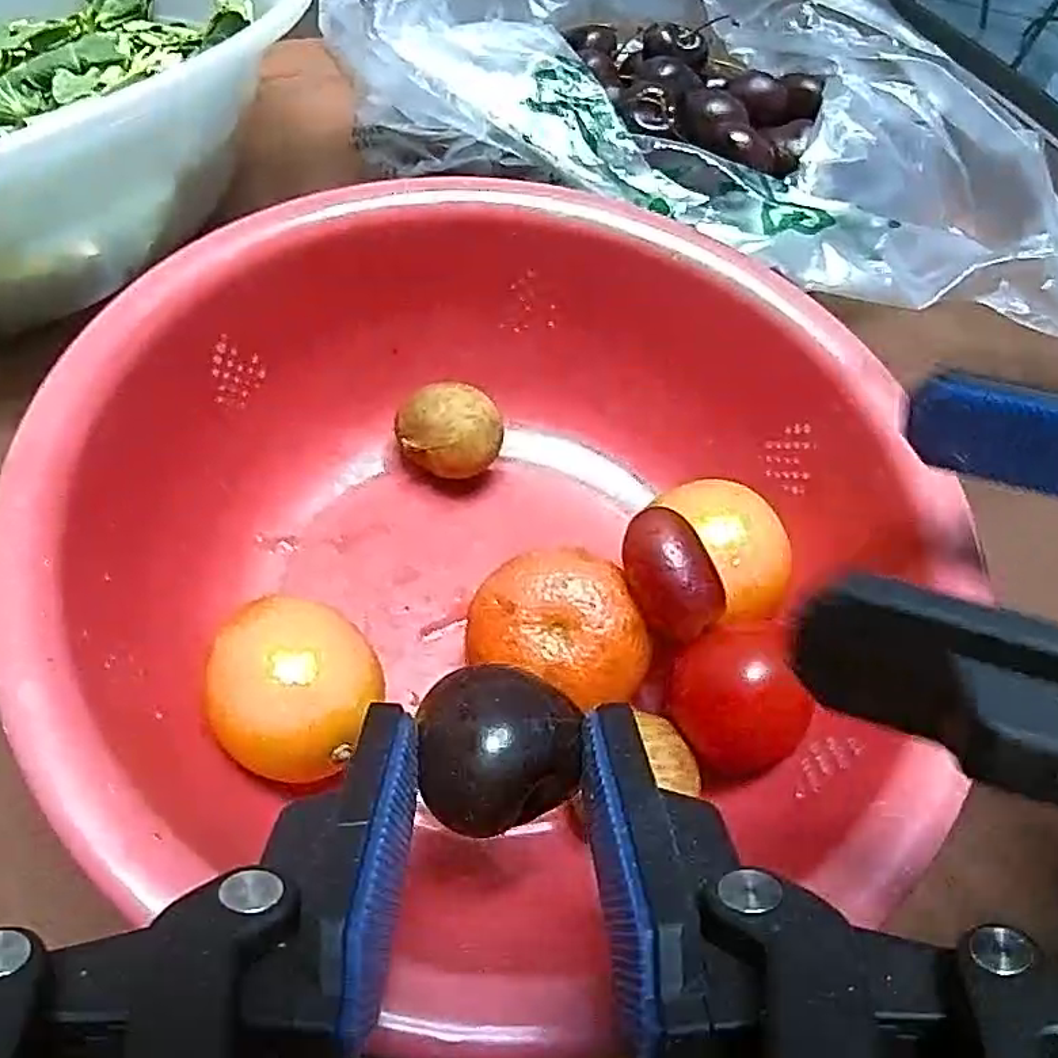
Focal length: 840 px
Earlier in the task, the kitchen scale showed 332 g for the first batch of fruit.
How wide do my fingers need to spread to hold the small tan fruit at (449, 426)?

Approximately 1.1 in.

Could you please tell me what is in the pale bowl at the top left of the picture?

It holds leafy greens.

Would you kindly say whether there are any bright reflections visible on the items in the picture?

Yes, bright highlights from the light show on several of the shiny, round items.

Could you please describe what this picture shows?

A gripper with blue pads holds a dark, shiny fruit over a pinkish-red basin containing several other fruits, with a bag of dark cherries and a pale bowl of leafy greens behind it.

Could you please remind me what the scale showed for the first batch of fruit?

It showed 332 g.

